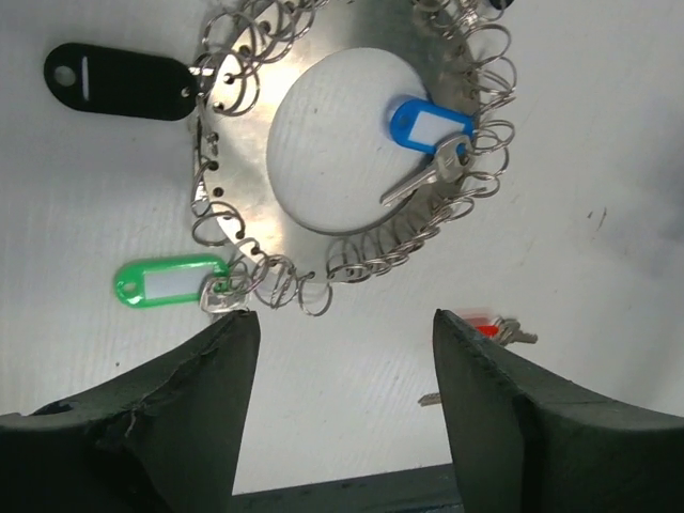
On a centred gripper, which side is a bumper pad against the black tag at (118, 81) least needed, right or left? Answer: right
To avoid crossing, the arm entering from the image's right edge should take which object, the green tag at (168, 283) or the blue-tagged key at (422, 123)? Answer: the blue-tagged key
For a viewer looking at a mirror reflection of this photo, which item sits on the left-hand side, the black tag at (118, 81) or the blue-tagged key at (422, 123)? Answer: the blue-tagged key
In a NumPy image array indexed as img[row, col] with row 0 at the top, is the row index of the green tag at (168, 283) smaller than that of the blue-tagged key at (422, 123)? Answer: no
